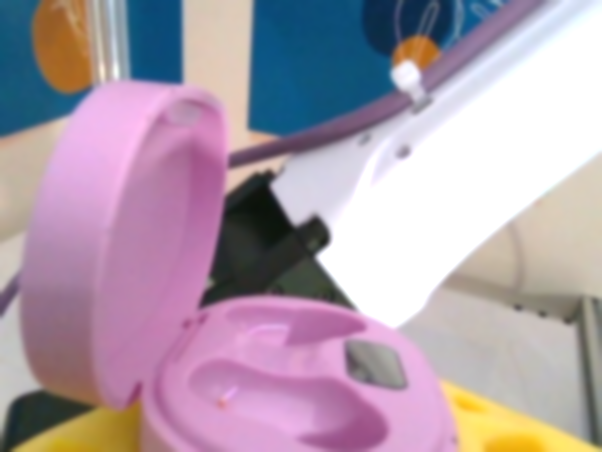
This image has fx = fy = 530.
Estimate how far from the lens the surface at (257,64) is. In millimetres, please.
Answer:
736
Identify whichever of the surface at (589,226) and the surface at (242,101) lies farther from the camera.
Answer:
surface at (242,101)
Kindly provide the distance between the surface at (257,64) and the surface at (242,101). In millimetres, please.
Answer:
61
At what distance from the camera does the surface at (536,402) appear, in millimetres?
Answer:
516
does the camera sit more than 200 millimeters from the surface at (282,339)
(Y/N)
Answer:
N
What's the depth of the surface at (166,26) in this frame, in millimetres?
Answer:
763
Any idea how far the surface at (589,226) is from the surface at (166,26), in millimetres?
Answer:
632
